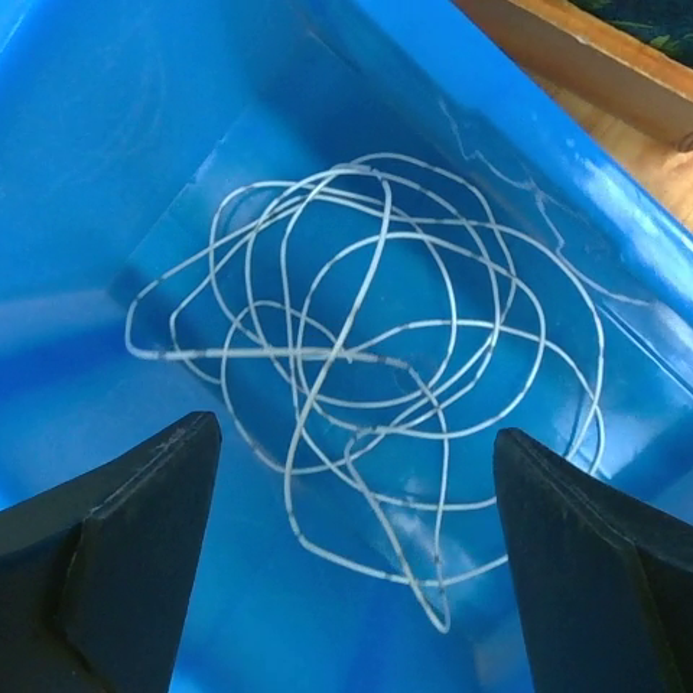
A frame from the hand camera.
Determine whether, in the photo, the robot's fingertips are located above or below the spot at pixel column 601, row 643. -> Above
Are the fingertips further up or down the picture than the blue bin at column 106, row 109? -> Down
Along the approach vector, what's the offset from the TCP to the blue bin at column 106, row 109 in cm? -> Around 6.8 cm
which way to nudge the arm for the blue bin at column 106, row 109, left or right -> Left
